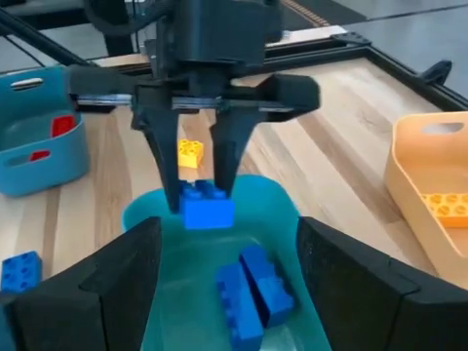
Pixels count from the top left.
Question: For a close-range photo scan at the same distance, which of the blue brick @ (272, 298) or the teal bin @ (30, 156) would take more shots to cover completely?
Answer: The teal bin.

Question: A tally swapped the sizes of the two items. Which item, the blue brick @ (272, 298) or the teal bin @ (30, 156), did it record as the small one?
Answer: The teal bin.

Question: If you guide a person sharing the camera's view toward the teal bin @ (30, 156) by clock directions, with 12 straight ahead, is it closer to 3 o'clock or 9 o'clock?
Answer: 9 o'clock.

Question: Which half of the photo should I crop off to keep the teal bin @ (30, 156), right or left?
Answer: Right.

